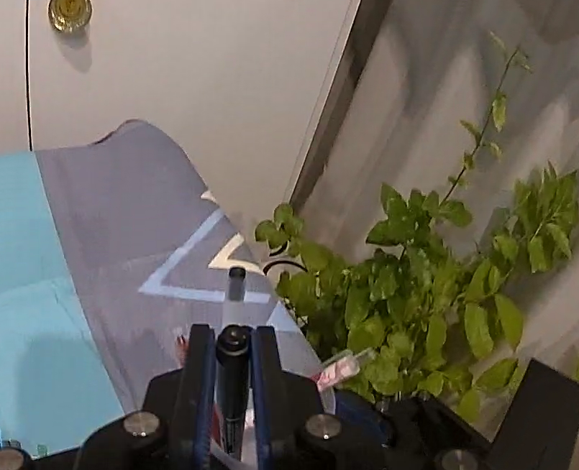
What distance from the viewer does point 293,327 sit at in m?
0.35

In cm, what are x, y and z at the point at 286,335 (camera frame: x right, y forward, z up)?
(-0.1, 34.5, -8.0)

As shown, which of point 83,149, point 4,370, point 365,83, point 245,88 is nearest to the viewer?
point 4,370

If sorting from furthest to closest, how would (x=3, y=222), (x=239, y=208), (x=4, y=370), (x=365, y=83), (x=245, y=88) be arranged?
(x=239, y=208) → (x=365, y=83) → (x=245, y=88) → (x=3, y=222) → (x=4, y=370)

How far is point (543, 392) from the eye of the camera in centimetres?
12.8

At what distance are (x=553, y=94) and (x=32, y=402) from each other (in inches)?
27.13

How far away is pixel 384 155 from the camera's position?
0.88 meters

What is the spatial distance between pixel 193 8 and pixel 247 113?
229 mm

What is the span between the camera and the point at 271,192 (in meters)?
0.93

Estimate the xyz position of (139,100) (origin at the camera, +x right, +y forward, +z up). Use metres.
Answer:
(-0.227, 0.626, 0.207)

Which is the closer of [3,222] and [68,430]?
[68,430]

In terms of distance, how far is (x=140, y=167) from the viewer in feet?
1.45

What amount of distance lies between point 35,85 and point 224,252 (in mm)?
392

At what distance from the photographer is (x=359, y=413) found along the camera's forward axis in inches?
8.50

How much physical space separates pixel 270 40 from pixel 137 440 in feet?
2.27

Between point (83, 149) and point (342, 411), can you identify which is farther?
point (83, 149)

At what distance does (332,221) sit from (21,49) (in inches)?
29.78

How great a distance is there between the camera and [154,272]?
349mm

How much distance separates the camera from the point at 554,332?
0.60 meters

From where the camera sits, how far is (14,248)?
31.7 centimetres

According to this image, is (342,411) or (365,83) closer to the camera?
(342,411)

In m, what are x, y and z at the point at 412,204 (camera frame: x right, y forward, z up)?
(0.156, 0.541, 0.038)

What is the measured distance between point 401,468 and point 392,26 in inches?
32.27
